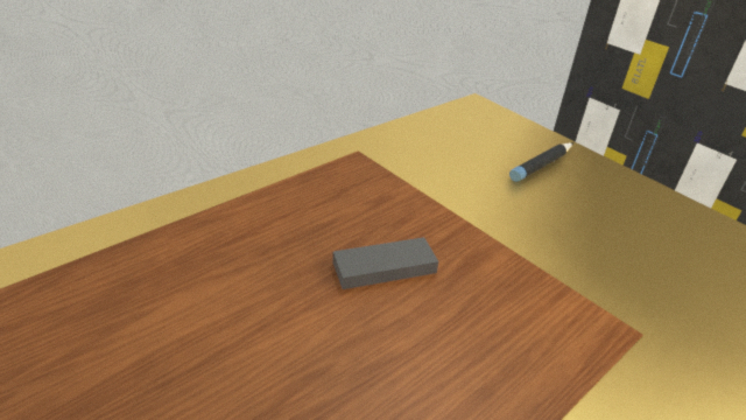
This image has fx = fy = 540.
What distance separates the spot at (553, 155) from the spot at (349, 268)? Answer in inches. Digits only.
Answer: 10.0
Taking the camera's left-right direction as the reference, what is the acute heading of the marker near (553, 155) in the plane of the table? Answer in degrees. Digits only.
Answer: 42
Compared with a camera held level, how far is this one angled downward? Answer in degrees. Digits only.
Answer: 36
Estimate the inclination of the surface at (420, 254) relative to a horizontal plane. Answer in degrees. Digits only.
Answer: 0
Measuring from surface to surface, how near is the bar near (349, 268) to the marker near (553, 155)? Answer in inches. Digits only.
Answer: 5.3
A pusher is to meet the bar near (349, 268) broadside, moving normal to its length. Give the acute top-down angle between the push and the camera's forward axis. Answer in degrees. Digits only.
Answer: 17
